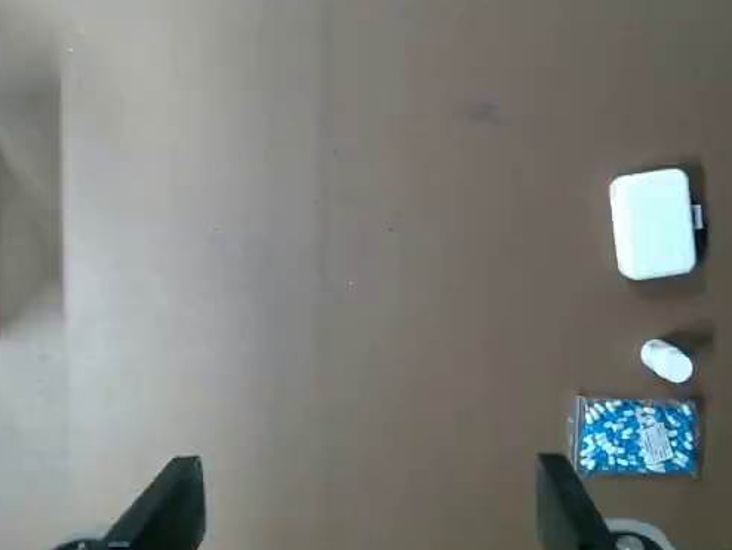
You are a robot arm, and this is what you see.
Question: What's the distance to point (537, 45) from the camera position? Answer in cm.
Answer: around 58.1 centimetres

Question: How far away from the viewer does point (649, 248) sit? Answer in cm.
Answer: around 56.6 centimetres

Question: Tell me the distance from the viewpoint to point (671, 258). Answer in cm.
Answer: around 56.5 centimetres

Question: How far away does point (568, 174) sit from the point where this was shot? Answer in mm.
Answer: around 595 millimetres

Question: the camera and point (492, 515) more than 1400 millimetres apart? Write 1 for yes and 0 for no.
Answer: 0

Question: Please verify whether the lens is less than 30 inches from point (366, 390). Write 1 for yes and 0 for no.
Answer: 1

